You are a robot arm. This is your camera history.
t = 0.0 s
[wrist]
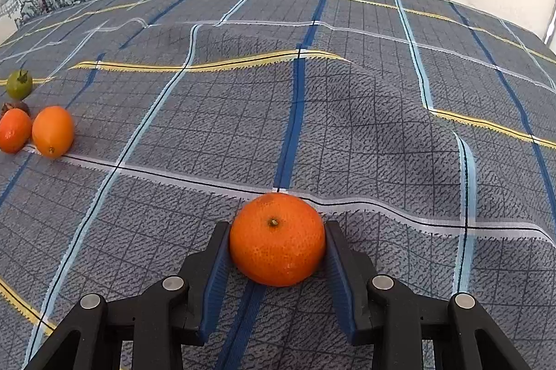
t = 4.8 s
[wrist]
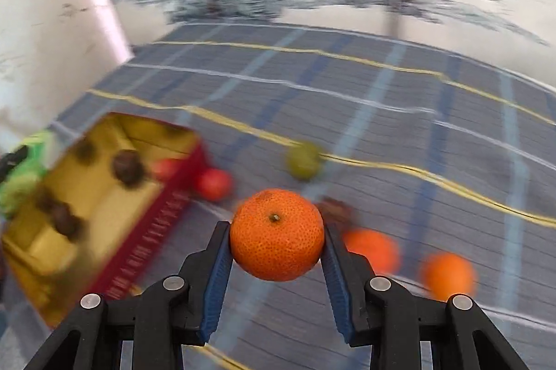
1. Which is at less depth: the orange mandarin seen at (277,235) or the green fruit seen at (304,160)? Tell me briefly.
Closer: the orange mandarin
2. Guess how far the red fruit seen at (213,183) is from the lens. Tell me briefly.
Roughly 261mm.
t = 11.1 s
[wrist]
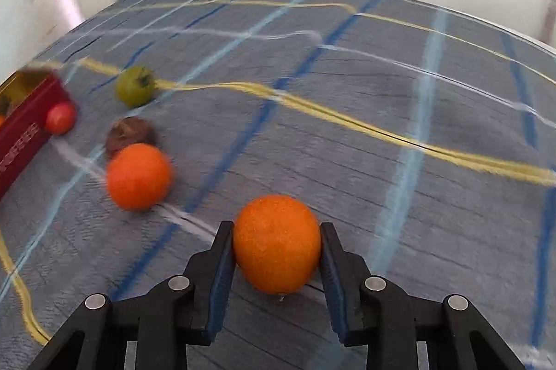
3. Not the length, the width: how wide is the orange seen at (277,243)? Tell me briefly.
Roughly 33mm.
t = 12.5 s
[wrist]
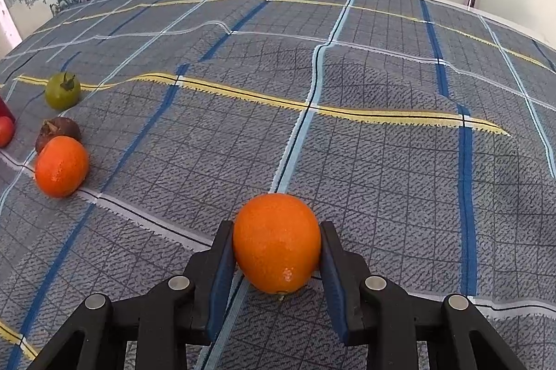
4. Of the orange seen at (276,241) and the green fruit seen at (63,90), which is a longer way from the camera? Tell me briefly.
the green fruit
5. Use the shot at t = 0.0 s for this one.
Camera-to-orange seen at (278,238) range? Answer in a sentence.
I'd estimate 99mm.
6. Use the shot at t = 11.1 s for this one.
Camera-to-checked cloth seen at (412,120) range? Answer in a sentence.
Its depth is about 182mm.
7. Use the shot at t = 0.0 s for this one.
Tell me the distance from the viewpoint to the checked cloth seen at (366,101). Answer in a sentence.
I'd estimate 161mm.
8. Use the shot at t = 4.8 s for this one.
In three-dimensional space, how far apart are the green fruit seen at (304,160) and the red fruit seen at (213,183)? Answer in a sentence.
I get 88mm.
